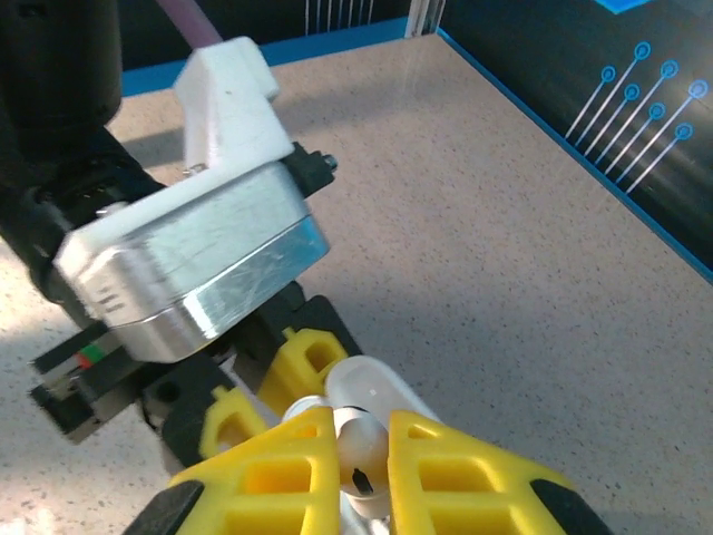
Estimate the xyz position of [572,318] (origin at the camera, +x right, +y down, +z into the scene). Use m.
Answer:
(0.207, 0.045, 0.421)

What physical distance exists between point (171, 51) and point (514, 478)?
2.161ft

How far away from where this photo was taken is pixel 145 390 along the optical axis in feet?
0.40

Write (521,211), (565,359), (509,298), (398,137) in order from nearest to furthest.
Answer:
1. (565,359)
2. (509,298)
3. (521,211)
4. (398,137)

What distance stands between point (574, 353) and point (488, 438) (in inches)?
4.82

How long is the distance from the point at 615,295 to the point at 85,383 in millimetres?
469

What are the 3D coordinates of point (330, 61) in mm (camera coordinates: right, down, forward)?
(-39, -294, 608)

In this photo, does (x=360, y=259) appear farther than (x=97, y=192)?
Yes

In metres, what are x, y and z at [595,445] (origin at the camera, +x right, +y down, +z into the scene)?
(0.195, 0.142, 0.354)

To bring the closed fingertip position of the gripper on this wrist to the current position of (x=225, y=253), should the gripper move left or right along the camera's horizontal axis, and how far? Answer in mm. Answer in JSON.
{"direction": "left", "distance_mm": 26}

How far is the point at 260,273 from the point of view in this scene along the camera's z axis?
0.281 ft

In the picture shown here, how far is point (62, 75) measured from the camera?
0.12m

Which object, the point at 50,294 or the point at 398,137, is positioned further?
the point at 398,137

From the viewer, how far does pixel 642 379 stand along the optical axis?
1.288 feet

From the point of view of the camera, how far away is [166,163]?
1.533ft

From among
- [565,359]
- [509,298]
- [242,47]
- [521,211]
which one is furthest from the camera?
[521,211]

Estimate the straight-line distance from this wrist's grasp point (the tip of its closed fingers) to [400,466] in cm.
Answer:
2.7

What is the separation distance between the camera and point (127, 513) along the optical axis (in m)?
0.29

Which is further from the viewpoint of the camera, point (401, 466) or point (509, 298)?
point (509, 298)

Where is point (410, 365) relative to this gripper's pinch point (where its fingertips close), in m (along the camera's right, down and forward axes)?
(0.044, 0.045, 0.282)

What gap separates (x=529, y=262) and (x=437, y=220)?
0.346 feet

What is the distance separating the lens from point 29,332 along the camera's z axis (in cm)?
34.9

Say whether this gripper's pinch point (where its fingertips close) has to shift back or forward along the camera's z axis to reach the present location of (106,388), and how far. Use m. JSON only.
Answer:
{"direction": "forward", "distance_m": 0.022}

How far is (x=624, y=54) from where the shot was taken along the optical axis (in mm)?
494

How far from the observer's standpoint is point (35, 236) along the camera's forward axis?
148 mm

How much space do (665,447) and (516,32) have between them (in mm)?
541
